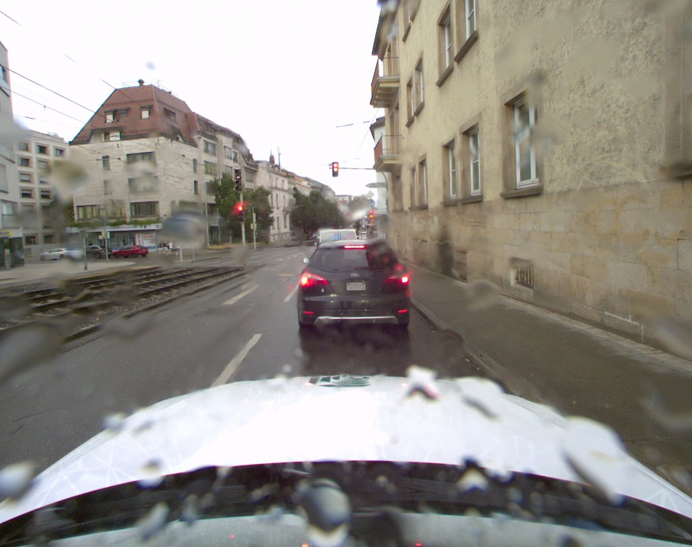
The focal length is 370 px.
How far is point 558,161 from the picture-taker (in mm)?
5660

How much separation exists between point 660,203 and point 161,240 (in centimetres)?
5203

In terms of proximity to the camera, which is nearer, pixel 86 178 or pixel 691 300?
pixel 691 300

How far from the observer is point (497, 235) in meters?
8.02

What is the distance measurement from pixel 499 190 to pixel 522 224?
45.1 inches

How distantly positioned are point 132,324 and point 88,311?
112 inches

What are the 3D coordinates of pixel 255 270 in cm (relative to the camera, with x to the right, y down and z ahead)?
(-439, -20, 1771)

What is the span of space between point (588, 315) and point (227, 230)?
5369 cm

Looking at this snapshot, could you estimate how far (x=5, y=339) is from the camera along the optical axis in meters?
6.54

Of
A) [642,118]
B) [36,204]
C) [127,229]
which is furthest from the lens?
[36,204]

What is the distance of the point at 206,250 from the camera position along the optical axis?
160ft

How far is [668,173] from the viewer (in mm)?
3777

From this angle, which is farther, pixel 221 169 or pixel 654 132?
pixel 221 169

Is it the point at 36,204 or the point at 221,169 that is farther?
the point at 36,204

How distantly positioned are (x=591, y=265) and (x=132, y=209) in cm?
5308

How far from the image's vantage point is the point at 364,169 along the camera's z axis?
24299 mm

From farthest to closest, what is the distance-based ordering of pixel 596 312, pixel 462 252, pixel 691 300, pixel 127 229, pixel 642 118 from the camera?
1. pixel 127 229
2. pixel 462 252
3. pixel 596 312
4. pixel 642 118
5. pixel 691 300

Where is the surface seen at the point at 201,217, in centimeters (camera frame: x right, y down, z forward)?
(-2167, -836, 5395)

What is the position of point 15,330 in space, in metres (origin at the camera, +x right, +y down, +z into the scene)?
(-6.09, 1.02, 6.72)

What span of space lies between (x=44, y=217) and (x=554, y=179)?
280 ft

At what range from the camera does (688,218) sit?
3.71m

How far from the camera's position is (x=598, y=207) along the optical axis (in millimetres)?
4938

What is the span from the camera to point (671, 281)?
4.00m
